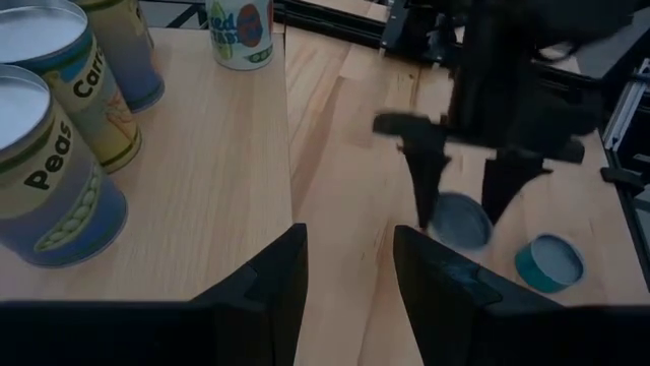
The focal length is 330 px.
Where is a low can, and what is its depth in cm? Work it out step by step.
Location: (240, 19)
Opposite edges: (210, 35), (271, 35)
Span in the image = 271 − 210 = 61 px
Actual span ≈ 5.7 cm
Depth = focal length × actual span ÷ span in the image = 330 × 5.7 ÷ 61 = 30.8 cm
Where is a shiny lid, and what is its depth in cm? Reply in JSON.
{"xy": [23, 86], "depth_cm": 15.9}
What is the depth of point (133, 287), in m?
0.202
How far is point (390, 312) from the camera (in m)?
0.359
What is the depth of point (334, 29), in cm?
66.9
